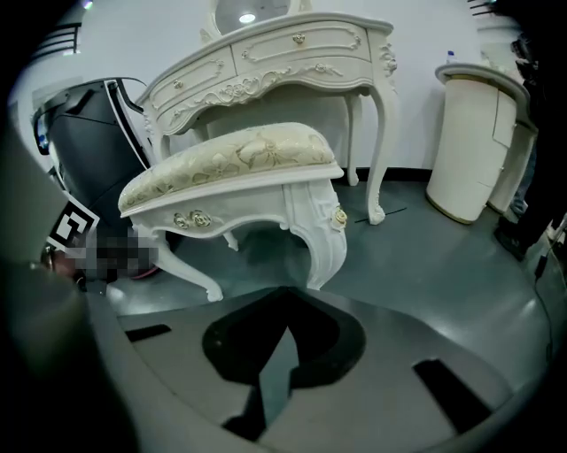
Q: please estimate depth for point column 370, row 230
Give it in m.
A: 0.54 m
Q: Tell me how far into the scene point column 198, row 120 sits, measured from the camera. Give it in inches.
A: 22 in
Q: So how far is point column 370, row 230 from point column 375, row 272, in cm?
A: 20 cm
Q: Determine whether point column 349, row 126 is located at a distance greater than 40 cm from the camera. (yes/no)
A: yes
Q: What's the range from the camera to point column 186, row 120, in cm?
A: 34 cm
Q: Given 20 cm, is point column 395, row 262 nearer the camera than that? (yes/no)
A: no
